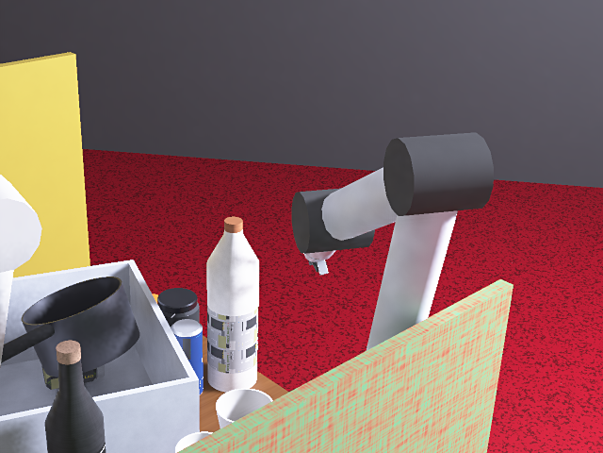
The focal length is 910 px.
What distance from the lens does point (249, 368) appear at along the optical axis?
158.1 centimetres

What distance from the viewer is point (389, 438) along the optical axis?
109.4 centimetres

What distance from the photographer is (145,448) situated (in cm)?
134.0

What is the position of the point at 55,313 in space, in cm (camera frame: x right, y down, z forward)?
(-42.0, 14.9, 154.9)

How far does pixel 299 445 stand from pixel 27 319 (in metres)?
0.694

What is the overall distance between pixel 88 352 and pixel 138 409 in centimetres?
16.6

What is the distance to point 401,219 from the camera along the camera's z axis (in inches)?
40.38

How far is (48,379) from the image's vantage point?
5.039 feet

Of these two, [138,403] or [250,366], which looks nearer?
[138,403]

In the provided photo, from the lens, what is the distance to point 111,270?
5.365ft

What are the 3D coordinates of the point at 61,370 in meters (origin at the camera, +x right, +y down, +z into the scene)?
(-0.306, 0.183, 1.158)

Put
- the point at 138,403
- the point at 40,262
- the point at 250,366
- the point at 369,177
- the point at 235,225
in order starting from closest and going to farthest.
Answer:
the point at 369,177
the point at 138,403
the point at 235,225
the point at 250,366
the point at 40,262

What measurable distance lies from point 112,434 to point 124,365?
0.344 metres

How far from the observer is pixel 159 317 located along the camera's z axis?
1479 millimetres

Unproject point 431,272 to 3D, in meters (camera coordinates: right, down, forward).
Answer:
(0.152, 0.053, 1.056)

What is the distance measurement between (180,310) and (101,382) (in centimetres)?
18.5

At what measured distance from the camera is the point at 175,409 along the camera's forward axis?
1.332m

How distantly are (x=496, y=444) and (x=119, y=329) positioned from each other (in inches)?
65.08

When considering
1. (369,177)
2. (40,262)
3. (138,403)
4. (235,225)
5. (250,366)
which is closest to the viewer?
(369,177)

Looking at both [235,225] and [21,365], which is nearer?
[235,225]

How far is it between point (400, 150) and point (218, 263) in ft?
1.941

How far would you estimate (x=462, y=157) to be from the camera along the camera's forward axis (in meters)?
0.967
